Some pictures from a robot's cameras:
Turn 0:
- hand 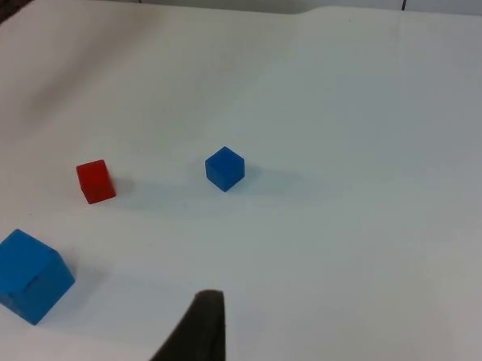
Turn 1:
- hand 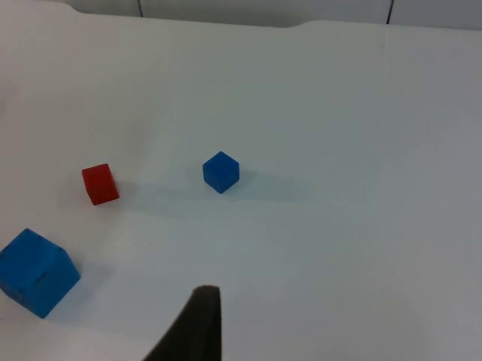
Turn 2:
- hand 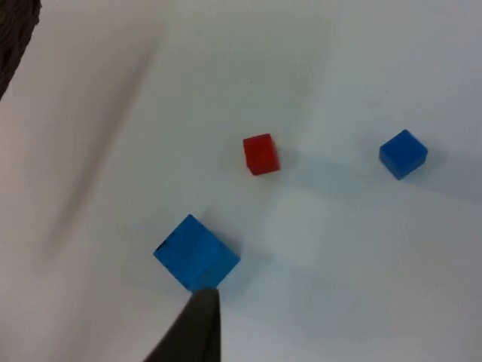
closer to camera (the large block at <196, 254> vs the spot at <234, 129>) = large block at <196, 254>
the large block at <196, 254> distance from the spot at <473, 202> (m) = 0.24
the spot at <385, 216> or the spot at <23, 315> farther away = spot at <23, 315>
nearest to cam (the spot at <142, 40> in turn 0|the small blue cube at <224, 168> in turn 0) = small blue cube at <224, 168> in turn 0
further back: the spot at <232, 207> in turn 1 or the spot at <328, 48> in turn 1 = spot at <328, 48> in turn 1
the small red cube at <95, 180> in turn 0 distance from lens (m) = 0.48
